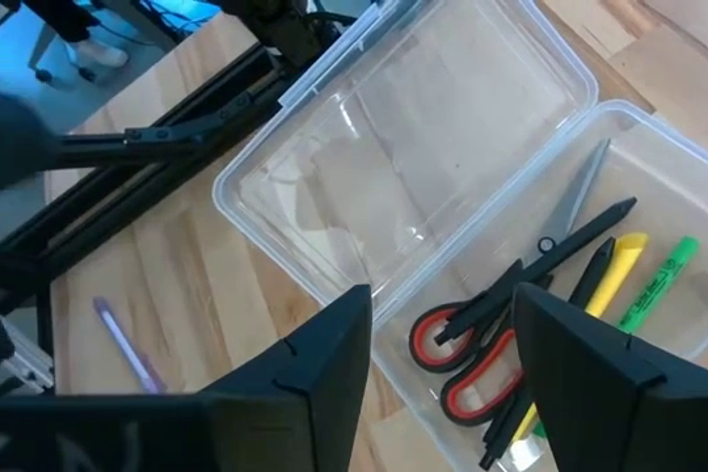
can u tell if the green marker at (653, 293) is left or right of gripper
Right.

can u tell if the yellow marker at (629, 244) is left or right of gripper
Right.

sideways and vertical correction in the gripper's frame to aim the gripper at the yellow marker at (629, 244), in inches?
4.6 in to the right, then 1.4 in down.

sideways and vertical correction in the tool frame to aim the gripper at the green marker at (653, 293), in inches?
4.9 in to the right, then 2.2 in down.

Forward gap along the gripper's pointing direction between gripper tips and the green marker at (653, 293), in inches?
About 4.4 in.

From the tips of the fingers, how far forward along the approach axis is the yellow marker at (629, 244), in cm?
About 13.1 cm.

